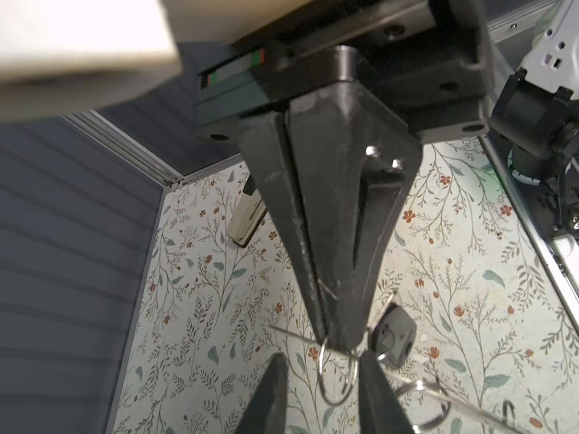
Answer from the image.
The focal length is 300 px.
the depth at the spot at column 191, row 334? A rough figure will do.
Roughly 57 cm from the viewpoint.
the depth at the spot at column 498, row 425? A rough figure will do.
Roughly 31 cm from the viewpoint.
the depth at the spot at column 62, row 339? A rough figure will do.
Roughly 58 cm from the viewpoint.
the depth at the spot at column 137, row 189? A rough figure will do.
Roughly 79 cm from the viewpoint.
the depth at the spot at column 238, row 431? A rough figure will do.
Roughly 7 cm from the viewpoint.
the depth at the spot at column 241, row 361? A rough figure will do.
Roughly 50 cm from the viewpoint.
